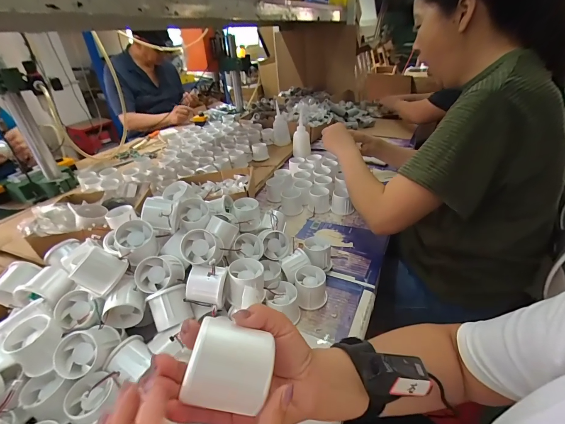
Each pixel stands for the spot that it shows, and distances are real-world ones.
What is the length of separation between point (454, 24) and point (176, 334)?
0.737m

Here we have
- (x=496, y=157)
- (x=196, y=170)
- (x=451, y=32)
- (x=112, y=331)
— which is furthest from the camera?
(x=196, y=170)

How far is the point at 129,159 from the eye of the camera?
1.185m

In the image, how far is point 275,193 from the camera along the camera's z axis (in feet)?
2.570

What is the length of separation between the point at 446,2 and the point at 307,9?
70.4 centimetres

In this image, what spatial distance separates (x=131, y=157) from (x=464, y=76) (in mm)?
1171

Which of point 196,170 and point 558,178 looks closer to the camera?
point 558,178

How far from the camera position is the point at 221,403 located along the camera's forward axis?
0.202 m

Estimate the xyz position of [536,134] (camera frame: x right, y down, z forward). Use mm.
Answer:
(425, -129, 485)

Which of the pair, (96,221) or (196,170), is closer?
(96,221)

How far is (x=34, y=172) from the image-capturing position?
91.3 centimetres

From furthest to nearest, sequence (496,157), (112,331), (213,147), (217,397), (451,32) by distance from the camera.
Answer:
(213,147) > (451,32) > (496,157) > (112,331) > (217,397)

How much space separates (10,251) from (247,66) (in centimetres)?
122.6

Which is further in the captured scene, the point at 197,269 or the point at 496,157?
the point at 496,157

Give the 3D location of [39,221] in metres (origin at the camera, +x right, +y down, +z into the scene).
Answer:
(-0.525, 0.021, 0.624)

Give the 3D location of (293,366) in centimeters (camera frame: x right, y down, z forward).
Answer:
(1.0, 13.3, 25.0)

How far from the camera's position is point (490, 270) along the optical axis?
1.931 ft

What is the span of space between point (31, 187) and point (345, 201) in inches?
37.31

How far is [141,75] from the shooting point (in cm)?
171.8

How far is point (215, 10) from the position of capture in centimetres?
68.1

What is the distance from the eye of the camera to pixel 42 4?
1.247 ft

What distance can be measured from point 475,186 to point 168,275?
1.707ft

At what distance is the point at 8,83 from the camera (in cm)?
74.5
